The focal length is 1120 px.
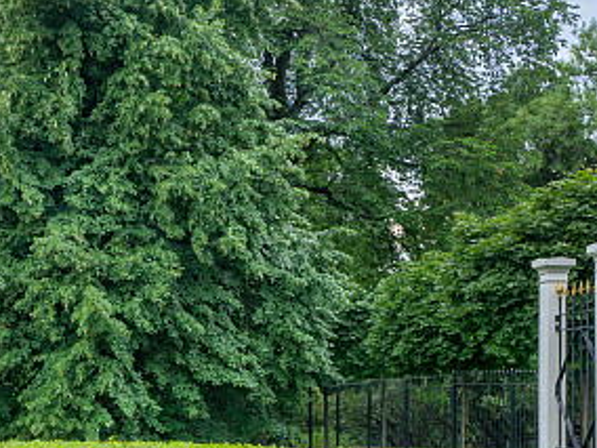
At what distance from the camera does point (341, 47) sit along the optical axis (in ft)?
80.5

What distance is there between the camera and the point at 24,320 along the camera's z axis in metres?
17.4

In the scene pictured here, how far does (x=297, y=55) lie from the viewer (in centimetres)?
2485

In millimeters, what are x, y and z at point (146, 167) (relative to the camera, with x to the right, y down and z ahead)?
(-2453, -917, 17975)

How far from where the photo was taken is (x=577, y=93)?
40.8 m

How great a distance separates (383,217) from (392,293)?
5753mm

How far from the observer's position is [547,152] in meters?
38.2

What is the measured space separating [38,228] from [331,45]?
30.8ft

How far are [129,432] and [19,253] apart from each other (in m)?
3.43

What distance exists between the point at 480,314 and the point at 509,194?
9354mm

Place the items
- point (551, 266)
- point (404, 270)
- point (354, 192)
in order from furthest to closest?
point (354, 192) > point (404, 270) > point (551, 266)

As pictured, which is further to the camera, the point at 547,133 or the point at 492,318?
the point at 547,133

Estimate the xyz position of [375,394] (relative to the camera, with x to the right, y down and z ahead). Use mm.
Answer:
(1648, 3752, 25059)

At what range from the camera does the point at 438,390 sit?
70.4ft

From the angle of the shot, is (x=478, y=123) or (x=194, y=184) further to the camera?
(x=478, y=123)

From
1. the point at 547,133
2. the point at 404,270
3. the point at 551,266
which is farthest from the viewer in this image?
the point at 547,133

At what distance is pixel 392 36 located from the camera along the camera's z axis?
26.8 m

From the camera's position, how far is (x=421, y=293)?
2055 centimetres

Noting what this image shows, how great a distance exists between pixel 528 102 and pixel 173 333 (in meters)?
19.1

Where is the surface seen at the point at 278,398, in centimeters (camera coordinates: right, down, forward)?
(-37, 313, 2015)

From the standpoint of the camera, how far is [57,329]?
54.7ft

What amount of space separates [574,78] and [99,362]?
28401 millimetres

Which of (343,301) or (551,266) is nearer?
(551,266)
